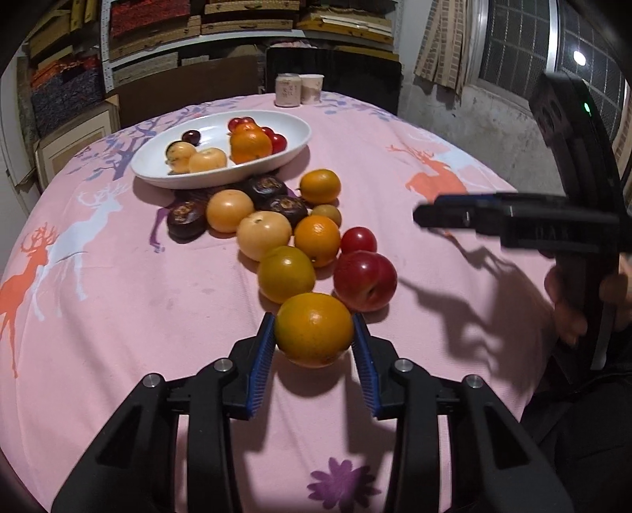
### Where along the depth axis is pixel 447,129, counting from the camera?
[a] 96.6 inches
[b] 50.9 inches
[b] 50.9 inches

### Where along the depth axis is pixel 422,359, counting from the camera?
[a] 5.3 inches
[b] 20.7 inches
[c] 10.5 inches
[a] 5.3 inches

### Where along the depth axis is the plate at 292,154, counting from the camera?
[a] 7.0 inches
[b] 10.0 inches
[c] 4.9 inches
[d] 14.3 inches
[b] 10.0 inches

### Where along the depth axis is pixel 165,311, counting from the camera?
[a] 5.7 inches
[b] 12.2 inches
[a] 5.7 inches

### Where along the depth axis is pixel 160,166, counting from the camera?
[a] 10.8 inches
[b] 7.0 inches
[a] 10.8 inches

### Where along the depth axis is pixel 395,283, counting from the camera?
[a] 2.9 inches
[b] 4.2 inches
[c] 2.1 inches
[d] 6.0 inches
[d] 6.0 inches

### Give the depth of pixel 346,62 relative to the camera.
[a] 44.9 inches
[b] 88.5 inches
[a] 44.9 inches

